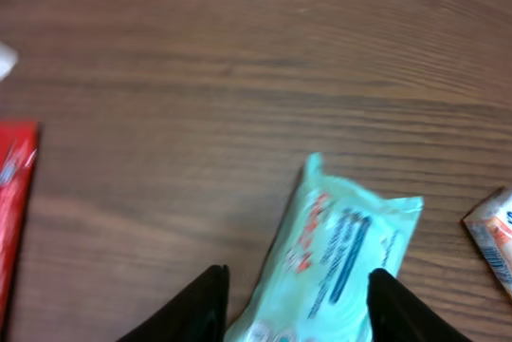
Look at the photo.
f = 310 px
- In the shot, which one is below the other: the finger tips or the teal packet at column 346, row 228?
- The finger tips
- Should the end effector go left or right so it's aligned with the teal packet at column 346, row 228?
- Right
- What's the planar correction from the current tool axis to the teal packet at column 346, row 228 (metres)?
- Right: 0.025m, then down: 0.029m
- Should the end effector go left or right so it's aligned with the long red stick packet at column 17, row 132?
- Left
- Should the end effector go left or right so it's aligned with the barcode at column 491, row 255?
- Right
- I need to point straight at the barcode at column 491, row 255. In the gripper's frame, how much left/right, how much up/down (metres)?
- Right: 0.121m, then down: 0.059m
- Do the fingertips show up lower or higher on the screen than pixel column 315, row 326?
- Higher
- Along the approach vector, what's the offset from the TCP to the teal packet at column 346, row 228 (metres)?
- About 0.070m
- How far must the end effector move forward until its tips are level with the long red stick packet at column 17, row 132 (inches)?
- About 3.5in
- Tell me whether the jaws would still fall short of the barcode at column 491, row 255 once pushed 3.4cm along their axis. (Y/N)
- Y
